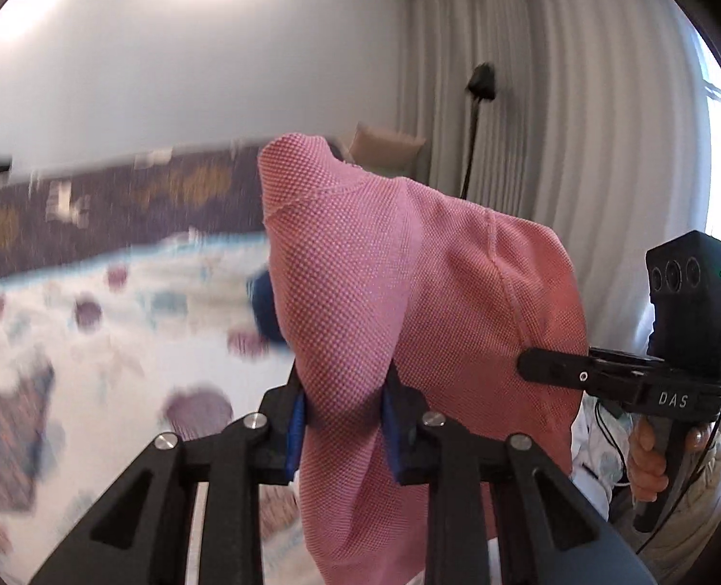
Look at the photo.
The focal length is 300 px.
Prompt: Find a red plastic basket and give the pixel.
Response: I can't find the red plastic basket in this picture.

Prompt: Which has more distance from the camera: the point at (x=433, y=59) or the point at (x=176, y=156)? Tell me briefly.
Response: Farther: the point at (x=433, y=59)

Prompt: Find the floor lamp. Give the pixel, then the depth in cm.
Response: (x=480, y=84), 89 cm

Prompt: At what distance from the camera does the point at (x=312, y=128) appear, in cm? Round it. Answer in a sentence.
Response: The point at (x=312, y=128) sits about 132 cm away.

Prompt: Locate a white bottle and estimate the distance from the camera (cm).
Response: I don't see any white bottle in this image.

